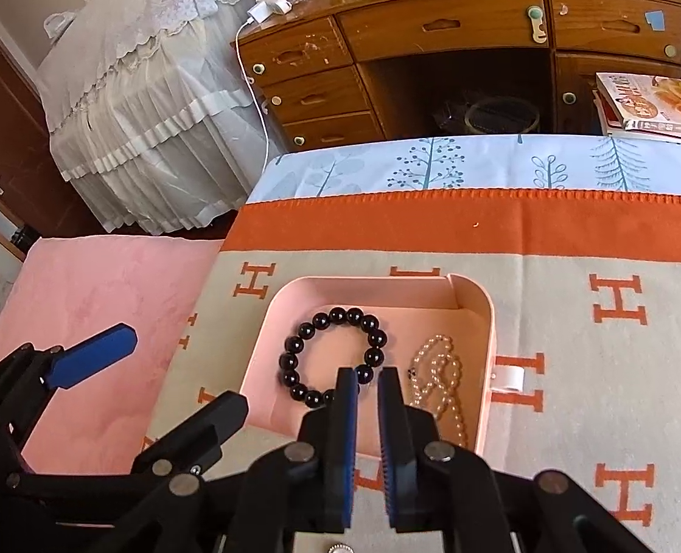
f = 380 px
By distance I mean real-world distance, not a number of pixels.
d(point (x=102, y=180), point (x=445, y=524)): 205.7cm.
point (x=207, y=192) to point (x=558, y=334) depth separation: 120.6cm.
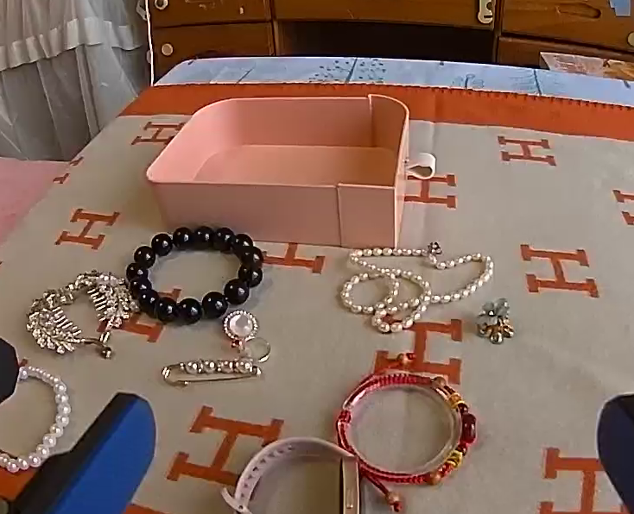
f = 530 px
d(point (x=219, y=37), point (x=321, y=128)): 88.7cm.
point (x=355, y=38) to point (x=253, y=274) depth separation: 78.1cm.
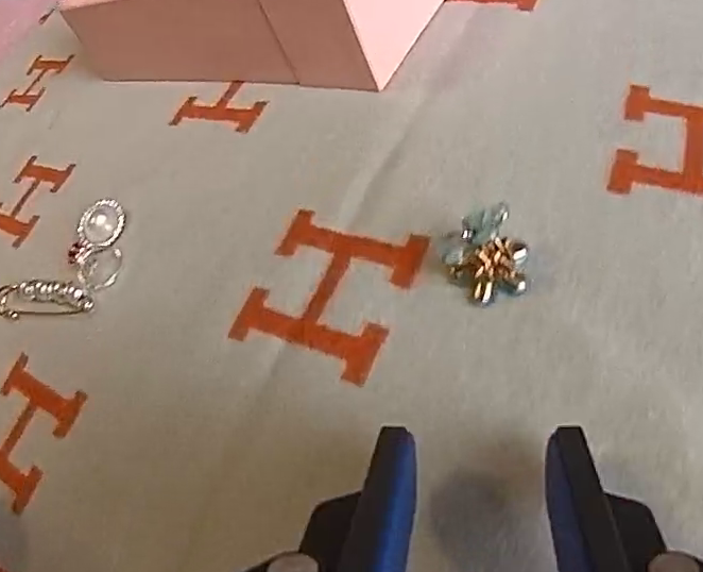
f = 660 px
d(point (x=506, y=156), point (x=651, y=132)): 4.3cm.
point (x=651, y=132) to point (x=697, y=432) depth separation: 4.7cm.
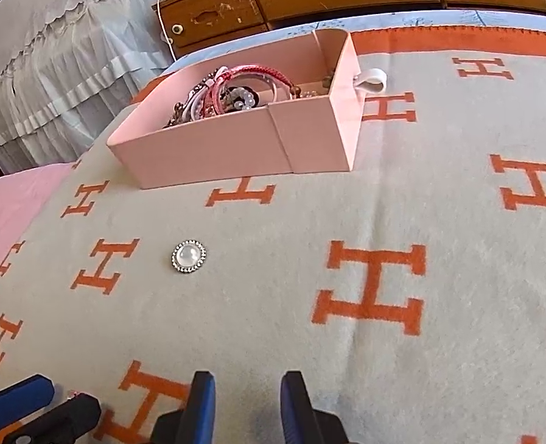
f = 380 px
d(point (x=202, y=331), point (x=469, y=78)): 26.6cm.
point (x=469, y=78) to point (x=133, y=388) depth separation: 9.6cm.
